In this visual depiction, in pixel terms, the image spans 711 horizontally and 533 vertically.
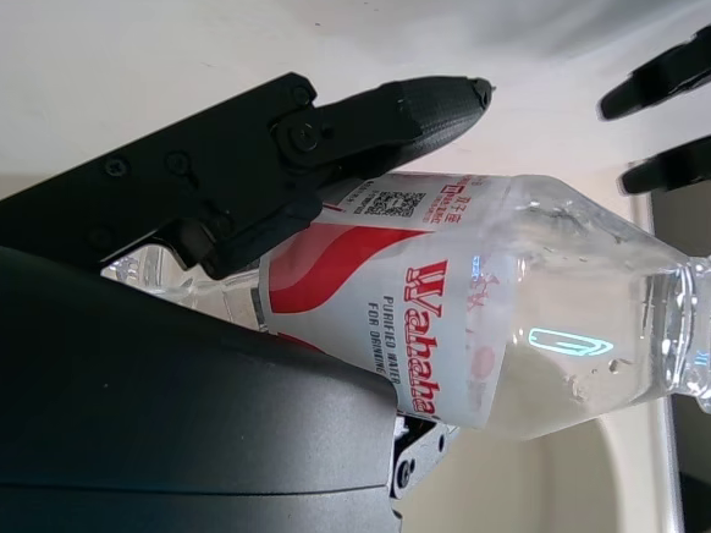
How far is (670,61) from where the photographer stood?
0.277 m

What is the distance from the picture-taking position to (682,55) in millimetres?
271

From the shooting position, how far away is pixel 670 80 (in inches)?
11.00

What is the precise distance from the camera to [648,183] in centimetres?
29.9
